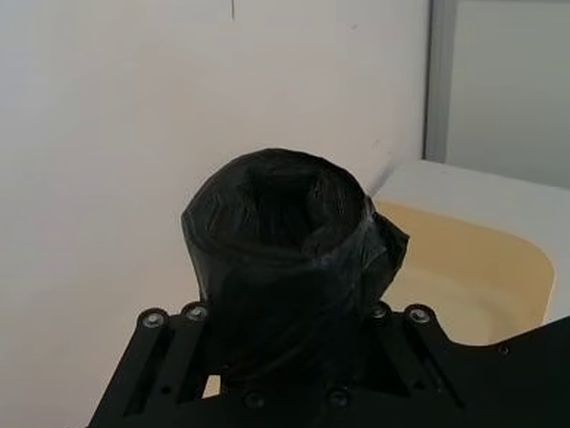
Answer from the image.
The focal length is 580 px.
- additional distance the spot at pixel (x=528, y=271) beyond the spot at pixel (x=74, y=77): 249 mm
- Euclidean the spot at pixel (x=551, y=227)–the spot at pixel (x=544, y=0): 304 mm
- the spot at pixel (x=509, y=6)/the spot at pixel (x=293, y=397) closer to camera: the spot at pixel (x=293, y=397)
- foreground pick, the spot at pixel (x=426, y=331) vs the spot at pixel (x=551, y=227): the spot at pixel (x=426, y=331)
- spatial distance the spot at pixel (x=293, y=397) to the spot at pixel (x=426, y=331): 43 mm
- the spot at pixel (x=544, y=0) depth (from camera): 768 mm
